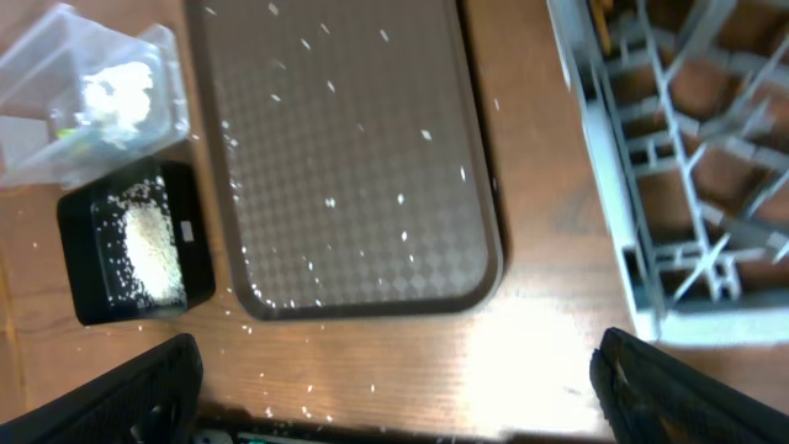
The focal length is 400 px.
tool tip to the brown tray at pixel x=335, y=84 = 31.4 centimetres
